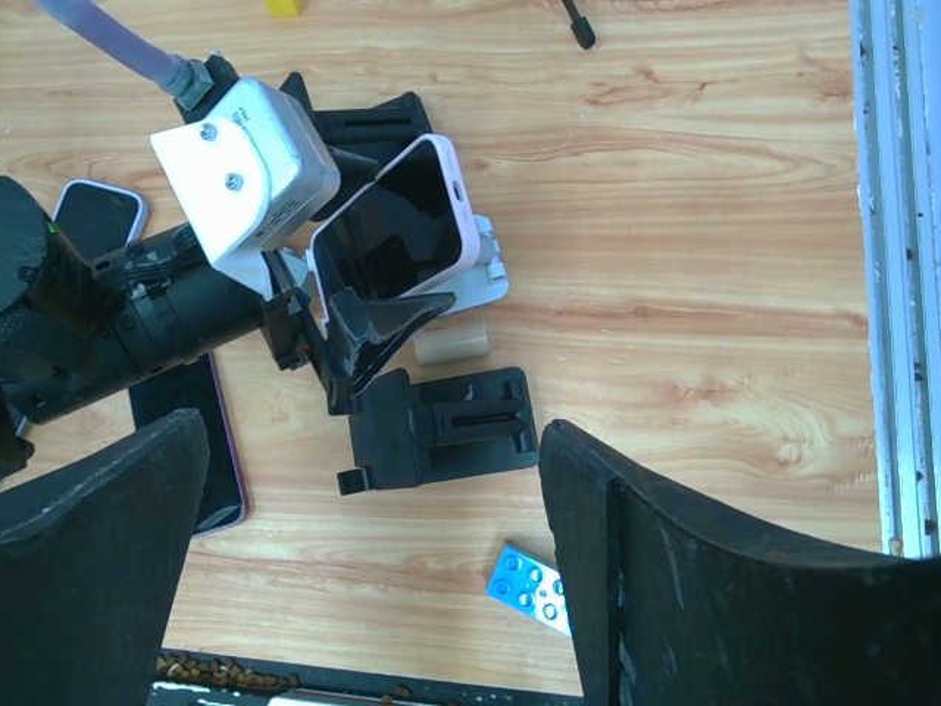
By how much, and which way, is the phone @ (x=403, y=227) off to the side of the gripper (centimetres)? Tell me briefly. Roughly 1.0 cm to the right for the phone @ (x=403, y=227).
